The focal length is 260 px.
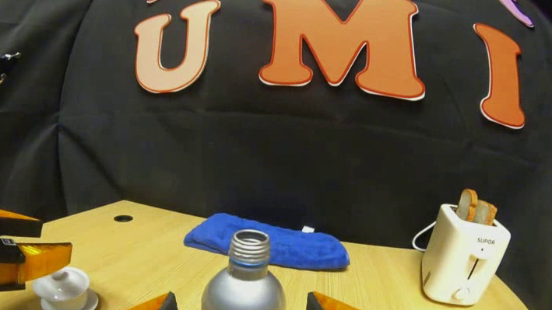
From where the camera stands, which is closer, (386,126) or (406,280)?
(406,280)

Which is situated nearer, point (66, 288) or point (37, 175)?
point (66, 288)

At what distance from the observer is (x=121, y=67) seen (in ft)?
1.905

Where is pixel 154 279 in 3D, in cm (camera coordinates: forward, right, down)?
(29.4, -17.7, 20.6)

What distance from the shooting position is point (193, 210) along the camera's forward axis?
1.878ft

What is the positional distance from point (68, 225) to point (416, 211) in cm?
78.9

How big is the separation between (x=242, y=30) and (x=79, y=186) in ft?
2.371

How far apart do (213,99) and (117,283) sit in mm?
453

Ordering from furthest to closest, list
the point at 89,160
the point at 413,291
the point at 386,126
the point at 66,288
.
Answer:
the point at 89,160
the point at 386,126
the point at 413,291
the point at 66,288

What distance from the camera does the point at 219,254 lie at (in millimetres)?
401

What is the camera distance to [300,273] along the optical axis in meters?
0.367

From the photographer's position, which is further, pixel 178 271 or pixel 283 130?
pixel 283 130

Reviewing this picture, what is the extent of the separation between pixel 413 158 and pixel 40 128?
1.041 meters

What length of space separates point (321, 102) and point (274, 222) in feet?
1.010

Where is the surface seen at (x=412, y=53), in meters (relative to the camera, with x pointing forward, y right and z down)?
(0.416, 0.282, -0.243)

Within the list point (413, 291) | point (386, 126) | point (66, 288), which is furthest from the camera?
point (386, 126)

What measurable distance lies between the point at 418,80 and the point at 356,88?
5.25 inches

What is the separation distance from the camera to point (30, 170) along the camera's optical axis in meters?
0.490

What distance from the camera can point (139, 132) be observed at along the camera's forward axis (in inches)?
22.85

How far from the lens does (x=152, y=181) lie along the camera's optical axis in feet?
1.920

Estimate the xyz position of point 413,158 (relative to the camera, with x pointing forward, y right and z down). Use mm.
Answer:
(450, 277, -2)

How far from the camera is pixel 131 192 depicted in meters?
0.606

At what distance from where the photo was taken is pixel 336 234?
1.675 feet
